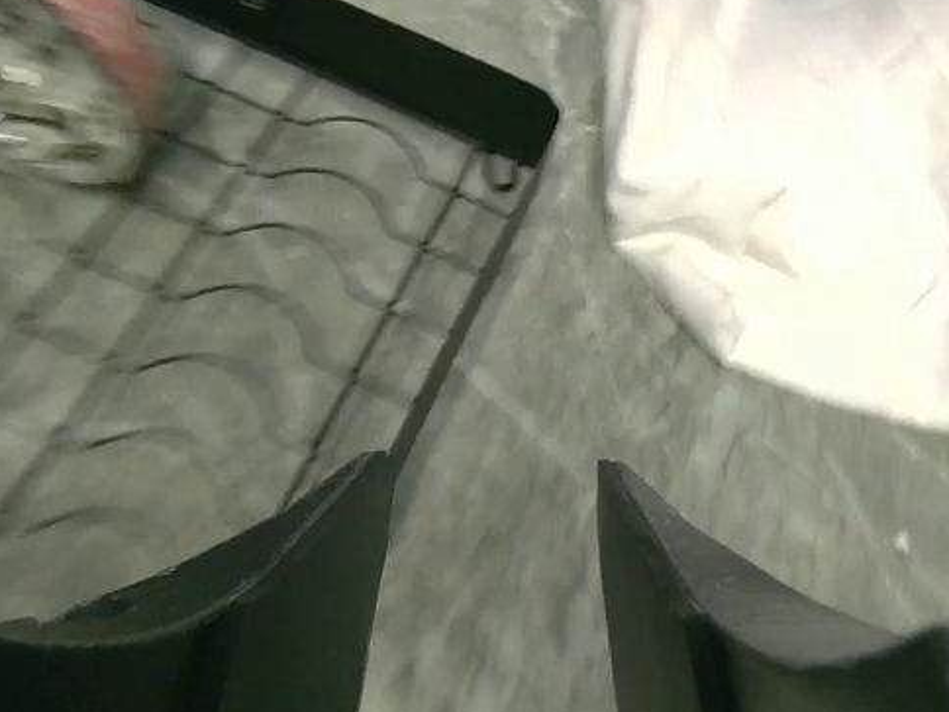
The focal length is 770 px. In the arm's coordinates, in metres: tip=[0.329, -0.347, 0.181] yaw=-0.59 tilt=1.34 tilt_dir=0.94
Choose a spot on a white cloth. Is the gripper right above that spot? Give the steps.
White cloth: at (832, 148)
Where the gripper would land: (426, 620)
Gap right in the picture ≈ 0.206 m
Gap up in the picture ≈ 0.262 m
Picture right, in the arm's axes = (cos(yaw), sin(yaw)) = (cos(-0.59), sin(-0.59)) = (0.831, -0.556)
Picture up, in the arm's axes = (-sin(yaw), cos(yaw)) = (0.556, 0.831)
Move = gap right × picture right + gap up × picture up = 0.206 × (0.831, -0.556) + 0.262 × (0.556, 0.831) = (0.317, 0.103) m
New position = tip + move = (0.329, -0.347) + (0.317, 0.103) = (0.646, -0.244) m
Length of the move = √(0.317² + 0.103²) = 0.333 m
Lined up (within 0.02 m)? 0.333 ≥ 0.02, so no
